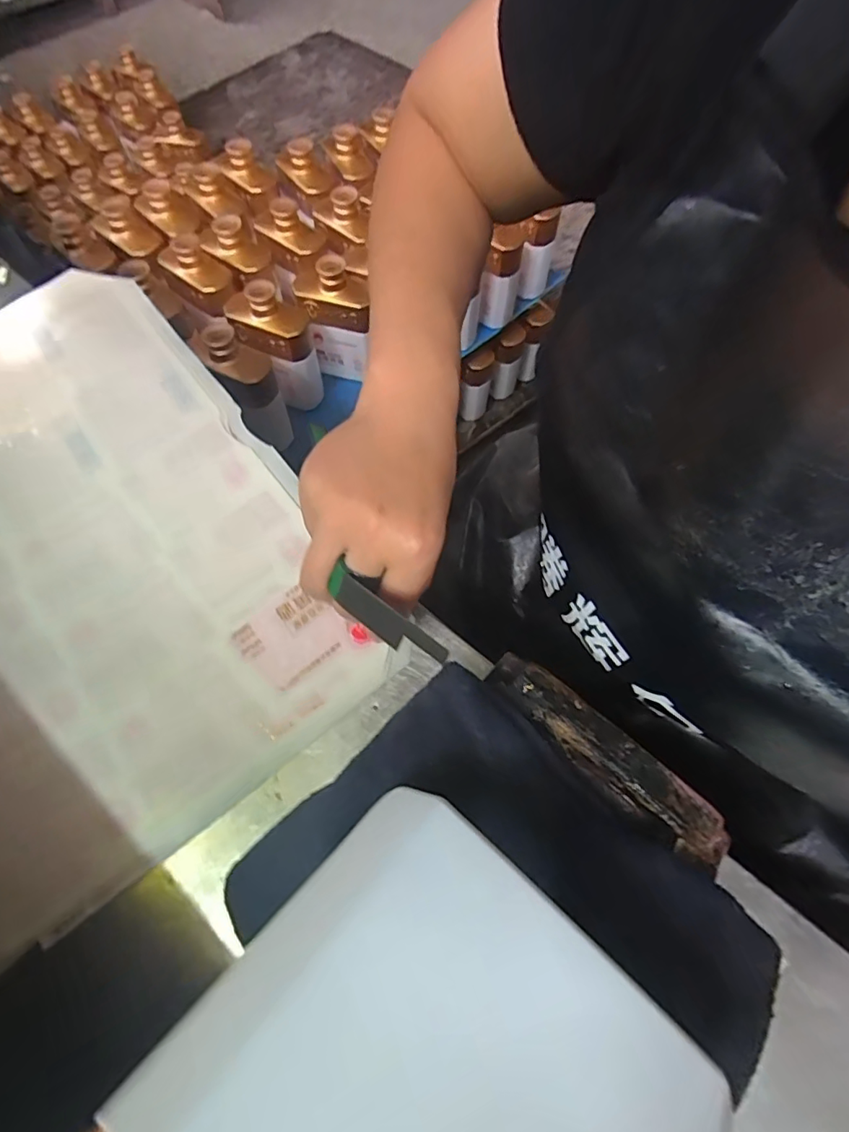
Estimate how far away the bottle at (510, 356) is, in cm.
94.5
